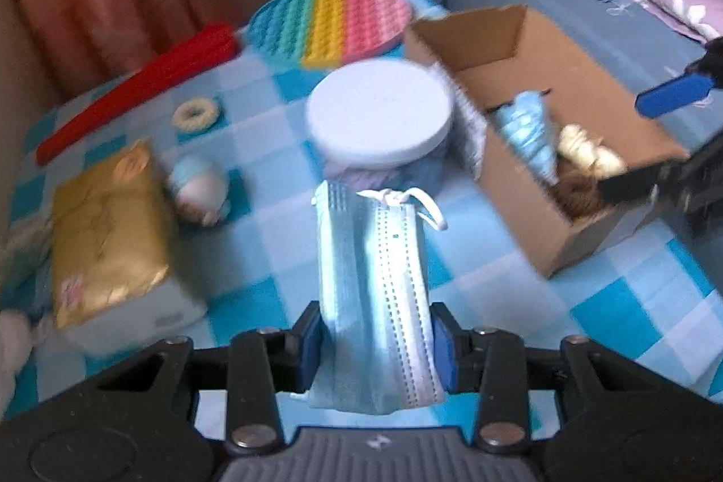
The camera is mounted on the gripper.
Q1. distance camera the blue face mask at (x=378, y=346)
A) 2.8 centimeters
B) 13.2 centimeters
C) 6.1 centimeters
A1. B

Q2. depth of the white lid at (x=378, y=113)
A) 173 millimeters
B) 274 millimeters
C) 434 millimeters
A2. B

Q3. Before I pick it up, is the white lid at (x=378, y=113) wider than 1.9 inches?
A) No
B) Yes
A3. B

